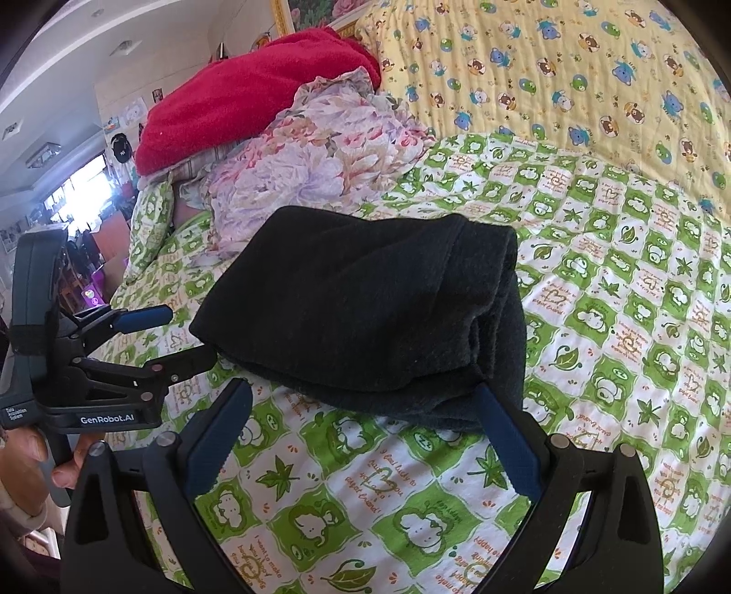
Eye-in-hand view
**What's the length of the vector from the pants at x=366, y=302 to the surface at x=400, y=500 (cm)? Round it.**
11 centimetres

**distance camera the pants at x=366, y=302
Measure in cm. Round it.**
15 centimetres

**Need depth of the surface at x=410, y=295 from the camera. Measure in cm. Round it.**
14 centimetres

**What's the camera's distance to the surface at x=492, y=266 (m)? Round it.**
0.13 metres

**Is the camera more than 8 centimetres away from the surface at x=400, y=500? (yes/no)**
Yes

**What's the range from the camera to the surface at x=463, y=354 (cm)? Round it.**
11 centimetres

